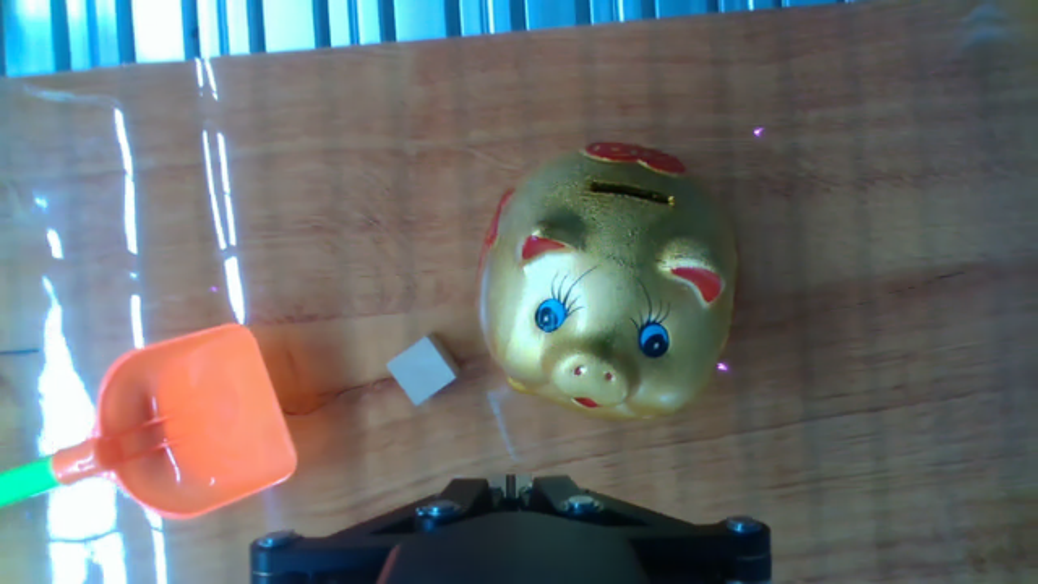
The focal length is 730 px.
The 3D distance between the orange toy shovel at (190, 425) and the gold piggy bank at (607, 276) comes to 28 centimeters.
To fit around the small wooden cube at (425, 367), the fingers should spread 3 centimeters.
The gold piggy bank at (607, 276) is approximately 12 centimeters in width.
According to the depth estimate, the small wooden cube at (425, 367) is 42 centimeters from the camera.
